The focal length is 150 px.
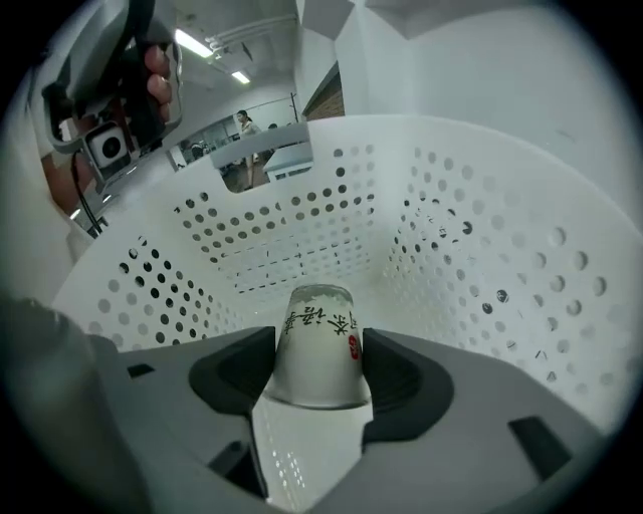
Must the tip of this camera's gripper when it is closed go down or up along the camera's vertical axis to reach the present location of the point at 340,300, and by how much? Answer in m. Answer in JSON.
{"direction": "up", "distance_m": 0.021}

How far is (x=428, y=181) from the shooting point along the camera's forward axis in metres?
0.100

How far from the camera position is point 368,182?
5.33 inches

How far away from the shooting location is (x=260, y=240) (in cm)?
14.7

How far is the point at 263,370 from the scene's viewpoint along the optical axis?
0.071 meters

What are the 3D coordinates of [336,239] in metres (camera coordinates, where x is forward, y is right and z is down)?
(0.170, 0.019, -0.017)

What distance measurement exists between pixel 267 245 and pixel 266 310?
4.37 inches

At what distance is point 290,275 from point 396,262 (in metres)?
0.135

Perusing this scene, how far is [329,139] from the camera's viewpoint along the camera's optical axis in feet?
0.346

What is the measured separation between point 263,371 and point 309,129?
0.170m

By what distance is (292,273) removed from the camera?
186 millimetres

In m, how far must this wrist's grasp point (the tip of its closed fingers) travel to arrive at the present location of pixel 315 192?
0.112

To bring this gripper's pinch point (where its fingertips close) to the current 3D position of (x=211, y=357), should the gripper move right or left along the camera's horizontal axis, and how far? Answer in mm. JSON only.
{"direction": "left", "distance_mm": 34}

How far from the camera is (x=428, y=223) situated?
114mm

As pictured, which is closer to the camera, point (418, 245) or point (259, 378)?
point (259, 378)

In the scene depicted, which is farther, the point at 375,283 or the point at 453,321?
the point at 375,283

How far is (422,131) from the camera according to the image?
0.085 metres

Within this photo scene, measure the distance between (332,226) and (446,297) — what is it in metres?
0.131

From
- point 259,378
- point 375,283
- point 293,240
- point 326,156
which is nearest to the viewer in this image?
point 259,378

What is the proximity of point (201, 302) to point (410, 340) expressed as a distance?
190 millimetres

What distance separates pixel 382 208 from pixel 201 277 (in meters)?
0.213

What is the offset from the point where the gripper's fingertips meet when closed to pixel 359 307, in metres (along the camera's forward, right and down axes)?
(0.088, 0.061, 0.020)

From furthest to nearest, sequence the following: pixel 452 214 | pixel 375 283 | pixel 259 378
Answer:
pixel 375 283 > pixel 452 214 > pixel 259 378

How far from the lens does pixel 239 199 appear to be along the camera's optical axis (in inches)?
4.62

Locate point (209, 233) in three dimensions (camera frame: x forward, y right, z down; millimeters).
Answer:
(127, -106, -20)

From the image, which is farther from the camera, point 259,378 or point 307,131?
point 307,131

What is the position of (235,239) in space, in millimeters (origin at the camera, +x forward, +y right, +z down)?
(139, -84, -15)
